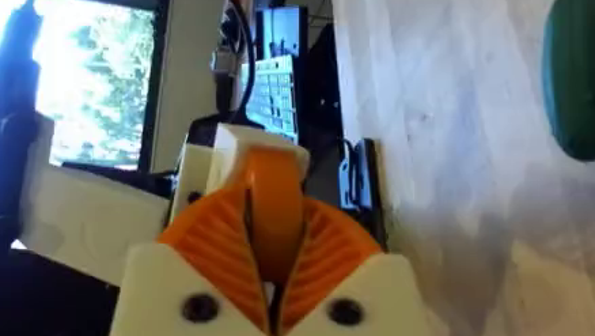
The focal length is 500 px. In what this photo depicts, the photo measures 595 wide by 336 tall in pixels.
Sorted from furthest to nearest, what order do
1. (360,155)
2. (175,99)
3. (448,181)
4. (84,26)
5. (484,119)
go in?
(84,26) → (175,99) → (360,155) → (448,181) → (484,119)

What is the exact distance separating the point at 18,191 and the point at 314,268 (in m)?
0.238

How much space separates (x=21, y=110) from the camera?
28.4 cm

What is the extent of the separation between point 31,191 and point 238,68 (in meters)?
1.685

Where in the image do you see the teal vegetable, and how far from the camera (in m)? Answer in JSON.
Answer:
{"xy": [584, 68], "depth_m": 0.227}

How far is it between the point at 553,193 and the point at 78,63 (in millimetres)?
2939

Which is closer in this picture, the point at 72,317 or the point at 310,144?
the point at 310,144

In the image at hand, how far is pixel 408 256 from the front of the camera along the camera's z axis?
0.409 m

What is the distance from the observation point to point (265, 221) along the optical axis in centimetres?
15.5

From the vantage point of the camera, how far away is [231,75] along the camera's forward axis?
200.5 cm

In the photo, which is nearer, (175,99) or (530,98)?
(530,98)

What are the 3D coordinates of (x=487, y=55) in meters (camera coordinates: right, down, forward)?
(0.126, -0.075, 0.341)

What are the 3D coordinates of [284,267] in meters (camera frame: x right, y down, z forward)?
(-0.004, 0.031, 0.155)

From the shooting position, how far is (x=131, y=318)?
10.9 cm

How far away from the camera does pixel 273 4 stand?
153.0cm

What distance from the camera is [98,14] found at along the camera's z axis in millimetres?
2923

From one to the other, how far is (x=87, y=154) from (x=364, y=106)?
240.6 centimetres

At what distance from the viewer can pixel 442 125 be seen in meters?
0.383
